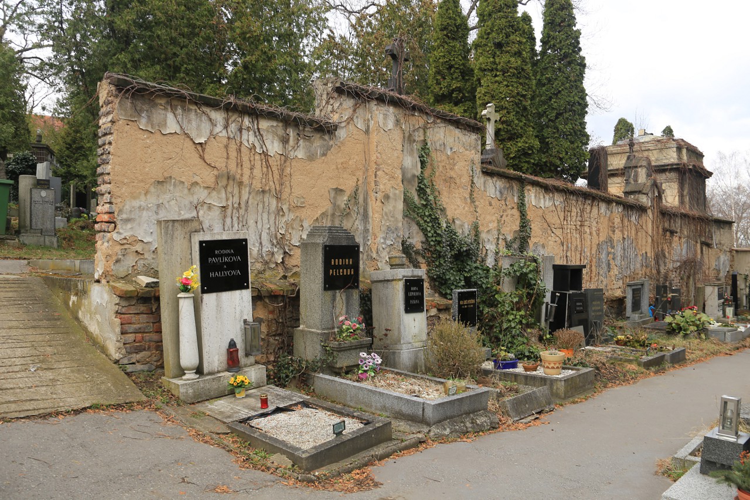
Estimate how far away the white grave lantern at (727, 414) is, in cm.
387.7
